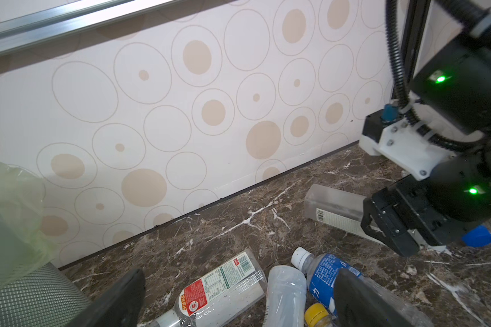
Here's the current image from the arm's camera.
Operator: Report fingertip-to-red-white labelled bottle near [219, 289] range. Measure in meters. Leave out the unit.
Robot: 0.218
